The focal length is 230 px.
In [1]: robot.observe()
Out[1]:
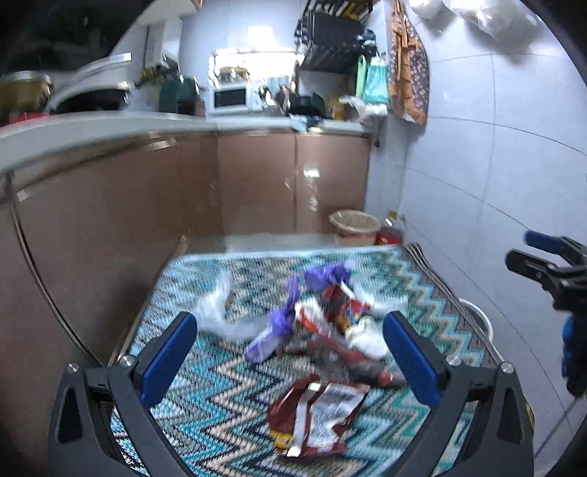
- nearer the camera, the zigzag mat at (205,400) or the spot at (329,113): the zigzag mat at (205,400)
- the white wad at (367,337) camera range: 263mm
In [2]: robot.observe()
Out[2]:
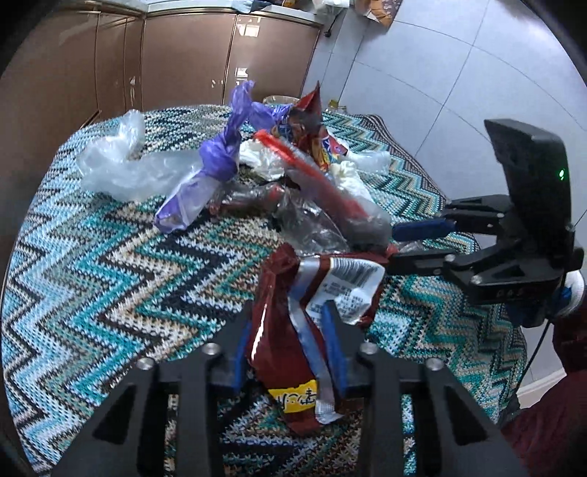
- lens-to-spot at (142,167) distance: 130mm
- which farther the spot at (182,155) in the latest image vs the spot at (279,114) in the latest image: the spot at (279,114) in the latest image
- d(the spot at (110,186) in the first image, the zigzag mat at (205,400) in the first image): 377mm
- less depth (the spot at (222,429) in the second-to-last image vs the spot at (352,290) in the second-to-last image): the spot at (222,429) in the second-to-last image
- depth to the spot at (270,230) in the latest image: 174mm
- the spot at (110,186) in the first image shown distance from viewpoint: 296mm
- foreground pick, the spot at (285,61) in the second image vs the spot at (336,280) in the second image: the spot at (336,280) in the second image
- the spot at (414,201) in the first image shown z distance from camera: 1063mm
